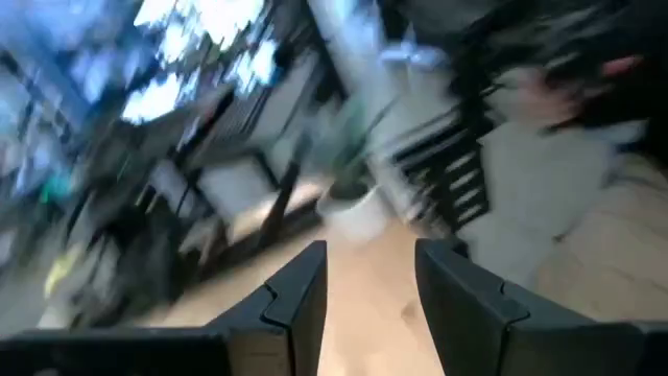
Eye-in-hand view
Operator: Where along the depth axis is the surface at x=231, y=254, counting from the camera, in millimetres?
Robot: Around 629 millimetres.
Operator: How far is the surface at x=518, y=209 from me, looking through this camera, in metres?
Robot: 0.496 metres.
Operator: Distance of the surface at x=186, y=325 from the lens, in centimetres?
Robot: The camera is 54.5 centimetres from the surface at x=186, y=325.
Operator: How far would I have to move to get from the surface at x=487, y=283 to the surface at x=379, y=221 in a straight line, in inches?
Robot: It's about 18.2 inches.
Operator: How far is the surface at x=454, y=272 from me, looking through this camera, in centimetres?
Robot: Looks like 7.9 centimetres.
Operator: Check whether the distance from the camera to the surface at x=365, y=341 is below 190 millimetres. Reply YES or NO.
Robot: NO
